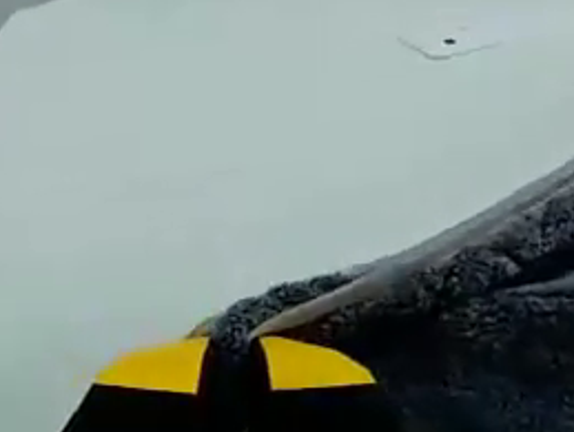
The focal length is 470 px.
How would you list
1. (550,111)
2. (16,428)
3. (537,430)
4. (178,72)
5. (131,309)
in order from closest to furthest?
(537,430), (16,428), (131,309), (550,111), (178,72)

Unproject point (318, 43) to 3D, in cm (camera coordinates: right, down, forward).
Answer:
(2.8, -14.9, 38.7)

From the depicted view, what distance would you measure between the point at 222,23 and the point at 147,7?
166mm

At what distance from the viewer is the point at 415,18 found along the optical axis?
1.348 ft

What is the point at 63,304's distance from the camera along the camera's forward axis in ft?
0.64

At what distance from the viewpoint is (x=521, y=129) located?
0.833 feet

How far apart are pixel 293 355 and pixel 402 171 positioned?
158 mm

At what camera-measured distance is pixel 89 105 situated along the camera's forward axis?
0.34 meters

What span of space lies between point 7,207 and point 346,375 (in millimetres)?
244

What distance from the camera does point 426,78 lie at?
0.32 metres

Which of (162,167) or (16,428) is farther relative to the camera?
(162,167)

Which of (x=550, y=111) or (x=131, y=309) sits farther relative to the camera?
(x=550, y=111)

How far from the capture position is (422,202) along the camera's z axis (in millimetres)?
222

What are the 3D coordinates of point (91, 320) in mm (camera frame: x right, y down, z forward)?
(-82, 48, 187)

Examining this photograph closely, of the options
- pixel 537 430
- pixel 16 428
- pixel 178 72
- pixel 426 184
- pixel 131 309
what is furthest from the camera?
pixel 178 72

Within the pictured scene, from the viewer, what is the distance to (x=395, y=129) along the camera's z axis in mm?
272

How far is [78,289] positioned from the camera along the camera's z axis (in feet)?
0.66

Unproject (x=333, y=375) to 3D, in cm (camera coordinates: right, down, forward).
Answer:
(1.0, 3.5, 9.7)

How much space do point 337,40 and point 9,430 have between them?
1.214 ft

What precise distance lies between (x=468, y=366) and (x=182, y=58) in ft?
1.17

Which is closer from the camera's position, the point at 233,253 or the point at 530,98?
the point at 233,253

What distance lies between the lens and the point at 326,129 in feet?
0.92

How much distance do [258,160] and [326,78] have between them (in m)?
0.11
